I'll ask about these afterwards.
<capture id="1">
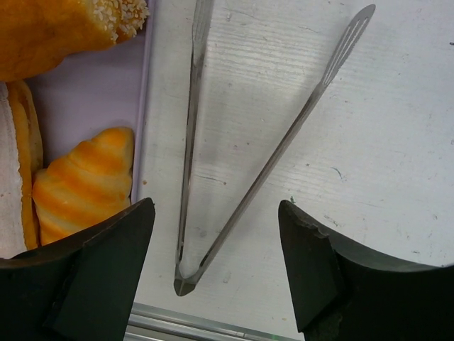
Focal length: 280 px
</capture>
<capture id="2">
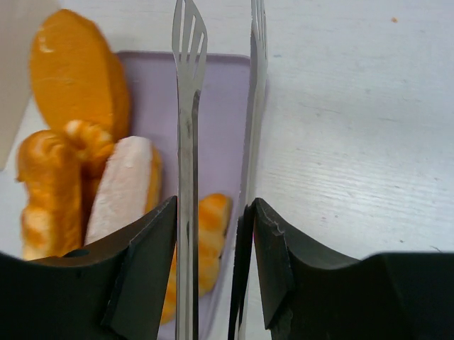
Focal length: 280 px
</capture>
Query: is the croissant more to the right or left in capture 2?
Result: Left.
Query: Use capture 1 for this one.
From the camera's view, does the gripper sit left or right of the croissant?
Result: Right.
